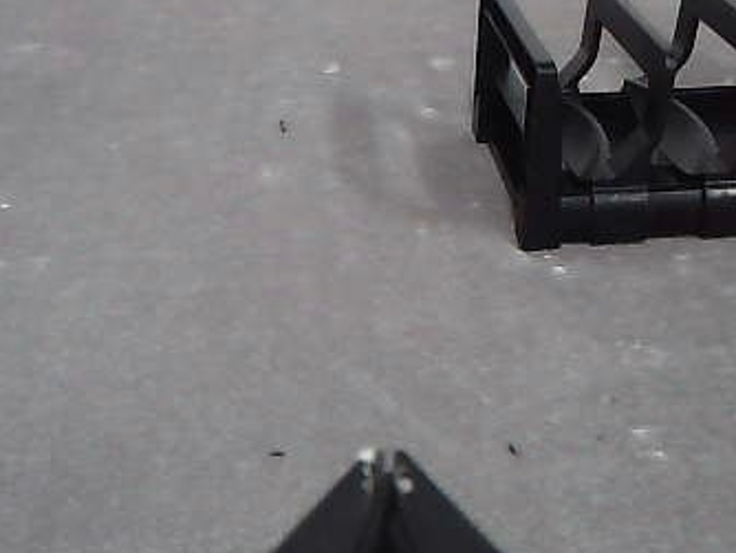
Input: closest to cam between the spot at 646,397 and the spot at 71,161?
Output: spot at 646,397
Input: What's the camera depth reading for the spot at 642,391 in m? A rough figure will do.
Output: 0.33
Input: Is the spot at 210,492 farther from the camera than the spot at 481,309? (yes/no)
Output: No
Input: What is the distance between the spot at 547,172 and the spot at 71,161, measured point to point in m? A rough figure will do.
Output: 0.23
Input: Quick one: depth of the spot at 413,430 in m? A rough figure will do.
Output: 0.32
Input: How far back from the lens is the spot at 547,172 in m? A rough figure will do.
Output: 0.39
